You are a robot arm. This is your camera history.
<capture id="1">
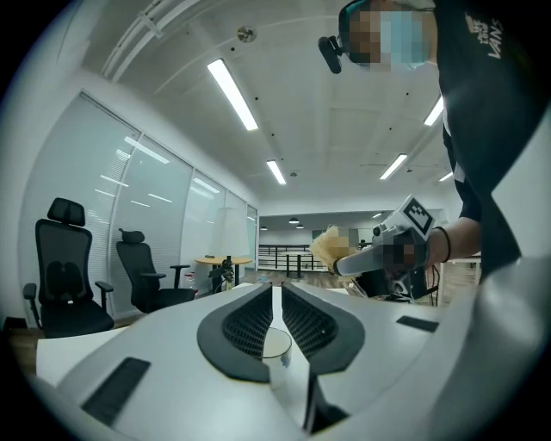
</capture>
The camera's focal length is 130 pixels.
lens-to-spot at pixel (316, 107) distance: 224 centimetres
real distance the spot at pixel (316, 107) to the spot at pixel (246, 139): 187 centimetres
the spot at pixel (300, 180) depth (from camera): 522 centimetres
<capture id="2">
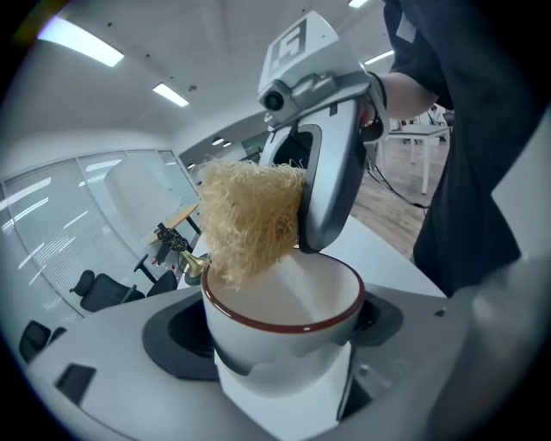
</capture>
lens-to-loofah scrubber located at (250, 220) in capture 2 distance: 6 centimetres
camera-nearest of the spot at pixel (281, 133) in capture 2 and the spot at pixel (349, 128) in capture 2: The spot at pixel (349, 128) in capture 2
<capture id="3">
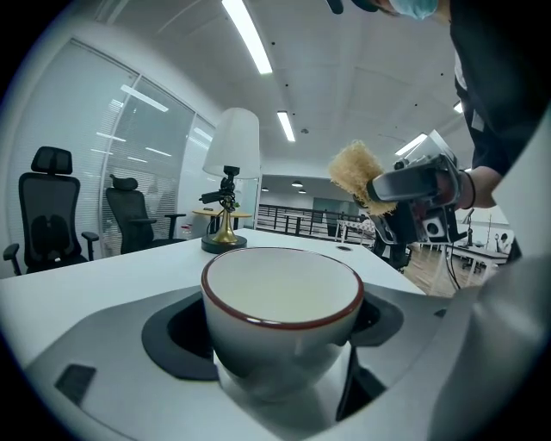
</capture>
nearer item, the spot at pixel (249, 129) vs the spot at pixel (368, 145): The spot at pixel (249, 129)
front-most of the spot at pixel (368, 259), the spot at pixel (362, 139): The spot at pixel (368, 259)
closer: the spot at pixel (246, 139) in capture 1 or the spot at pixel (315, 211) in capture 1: The spot at pixel (246, 139) in capture 1
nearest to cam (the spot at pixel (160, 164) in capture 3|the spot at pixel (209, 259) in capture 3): The spot at pixel (209, 259) in capture 3
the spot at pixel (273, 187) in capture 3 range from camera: 530 centimetres
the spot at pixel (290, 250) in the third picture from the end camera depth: 521 centimetres
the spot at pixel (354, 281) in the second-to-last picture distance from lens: 7 centimetres
